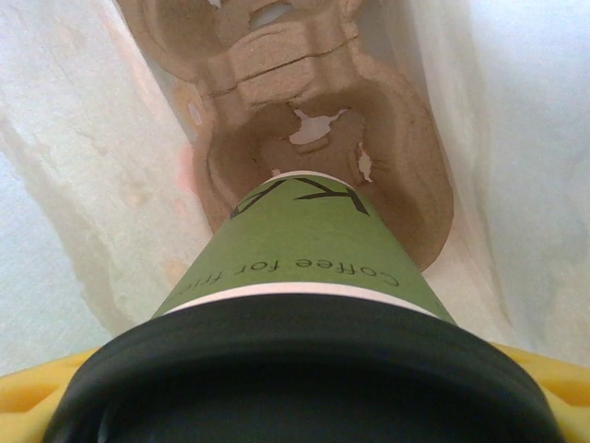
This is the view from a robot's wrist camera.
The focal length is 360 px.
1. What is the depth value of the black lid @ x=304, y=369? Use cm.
Approximately 5.9 centimeters.
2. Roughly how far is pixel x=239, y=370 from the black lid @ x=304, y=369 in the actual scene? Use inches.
That's roughly 0.4 inches.
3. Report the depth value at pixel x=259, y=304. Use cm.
Somewhere near 6.4 centimeters.
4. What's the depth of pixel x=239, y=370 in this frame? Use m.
0.061 meters from the camera.
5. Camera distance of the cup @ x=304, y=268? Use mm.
Close to 79 millimeters.
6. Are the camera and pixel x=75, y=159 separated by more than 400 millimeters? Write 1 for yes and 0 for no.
0
